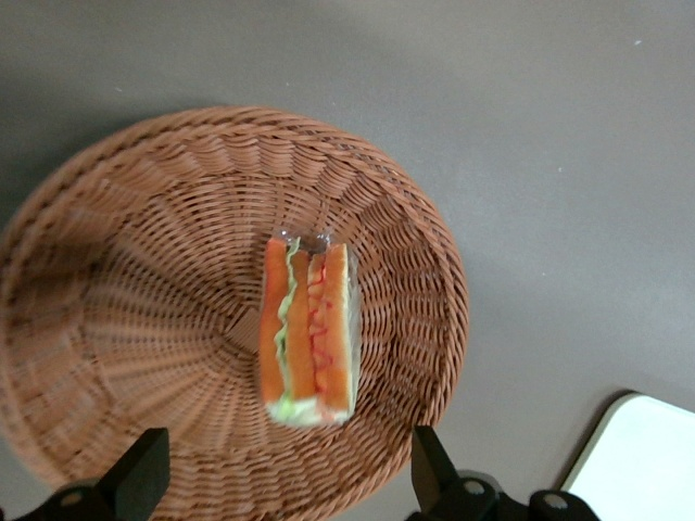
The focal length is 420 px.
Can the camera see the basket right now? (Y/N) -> Y.
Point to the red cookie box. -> I can't find the red cookie box in this picture.
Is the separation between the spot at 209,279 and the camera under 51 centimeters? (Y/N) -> Y.
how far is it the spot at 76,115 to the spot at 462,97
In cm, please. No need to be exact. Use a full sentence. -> The vector from the spot at 76,115 to the spot at 462,97 has a length of 25 centimeters.
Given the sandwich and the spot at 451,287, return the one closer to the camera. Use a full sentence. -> In the depth comparison of the sandwich and the spot at 451,287, the closer one is the sandwich.
